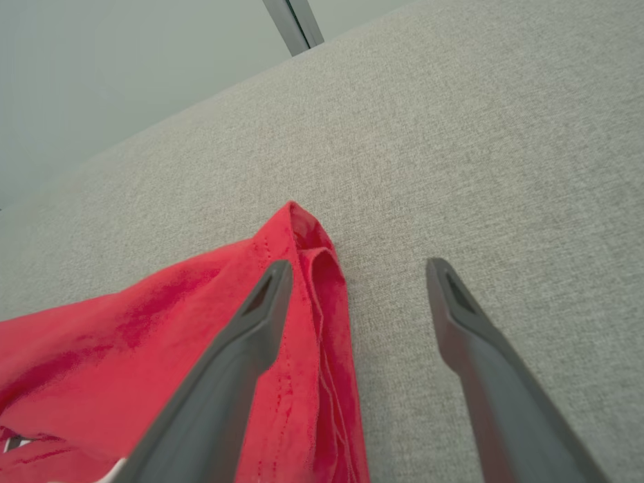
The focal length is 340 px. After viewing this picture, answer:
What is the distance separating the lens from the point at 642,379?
9.8cm

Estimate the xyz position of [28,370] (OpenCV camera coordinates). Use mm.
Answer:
(-163, 72, 194)

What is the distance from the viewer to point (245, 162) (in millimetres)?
257

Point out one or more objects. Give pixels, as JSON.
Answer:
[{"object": "red hem", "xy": [312, 298]}]

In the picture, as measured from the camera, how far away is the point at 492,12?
245 millimetres

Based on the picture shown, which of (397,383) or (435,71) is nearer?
(397,383)

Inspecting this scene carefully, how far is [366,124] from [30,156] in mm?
1023

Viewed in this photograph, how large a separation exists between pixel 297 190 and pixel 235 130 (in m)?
0.12

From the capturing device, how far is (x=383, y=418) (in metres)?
0.13

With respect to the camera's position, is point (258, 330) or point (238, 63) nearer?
point (258, 330)

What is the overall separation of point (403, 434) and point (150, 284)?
144mm

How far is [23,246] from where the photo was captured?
361mm

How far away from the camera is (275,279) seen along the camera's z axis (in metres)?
0.10

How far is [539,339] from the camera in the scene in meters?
0.12

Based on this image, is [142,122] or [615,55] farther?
[142,122]

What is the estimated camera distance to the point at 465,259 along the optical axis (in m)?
0.14

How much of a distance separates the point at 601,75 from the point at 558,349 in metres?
0.15

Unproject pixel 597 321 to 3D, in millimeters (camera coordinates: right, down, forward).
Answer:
(97, 28, 112)
